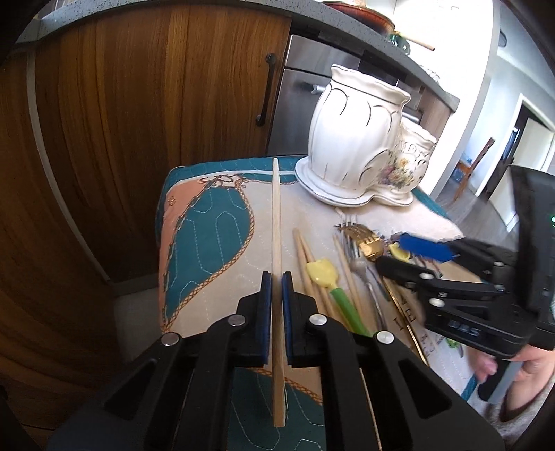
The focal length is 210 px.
I need the actual distance from the spot at pixel <224, 340> to the spot at pixel <269, 243>, not the on-screen one. [mm] Digits only.
Answer: 125
I need the actual distance from the spot at pixel <365, 190> to the spot at pixel <348, 173>, not the on-screen one. [mm] Digits only.
Answer: 60
I need the actual distance from the spot at pixel <388, 89> to the spot at pixel <311, 397>, not the on-screen one. [mm] Digits only.
Answer: 239
How far back from the lens is the spot at pixel <113, 152>? [mm] Digits only.
Answer: 284
State how much farther from the camera the spot at pixel <365, 190> is than the spot at pixel <311, 397>. [mm] Digits only.
Answer: 142
Need depth of the spot at pixel <388, 89> from the camera. [mm] Digits only.
Answer: 134
Distance from camera to the spot at pixel <224, 340>: does it exceed 100 mm? True or false?
Answer: False.
